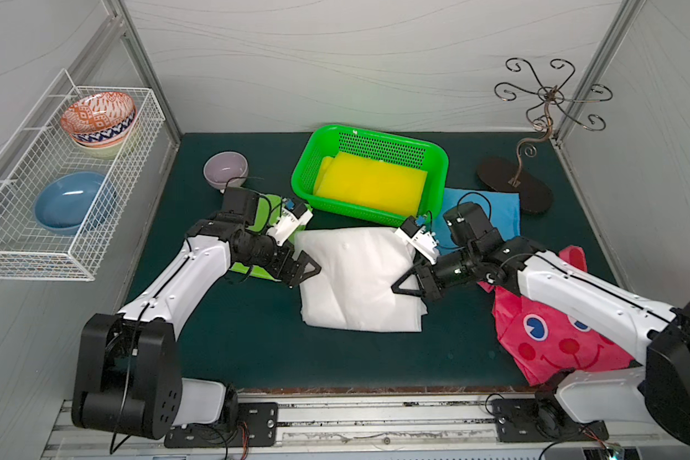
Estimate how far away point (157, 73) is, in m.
1.084
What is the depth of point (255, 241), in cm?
73.4
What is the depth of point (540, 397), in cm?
68.6
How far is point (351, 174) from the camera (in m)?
1.122
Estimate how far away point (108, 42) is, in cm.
87.4
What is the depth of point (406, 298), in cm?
75.9
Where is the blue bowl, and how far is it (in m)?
(62, 204), 0.671 m
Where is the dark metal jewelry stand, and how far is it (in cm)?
(522, 185), 109.7 cm
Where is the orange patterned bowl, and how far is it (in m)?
(102, 119), 0.750 m
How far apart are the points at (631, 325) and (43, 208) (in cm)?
84.9
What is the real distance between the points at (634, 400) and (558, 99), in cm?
57.8
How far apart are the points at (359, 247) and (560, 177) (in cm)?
69.2
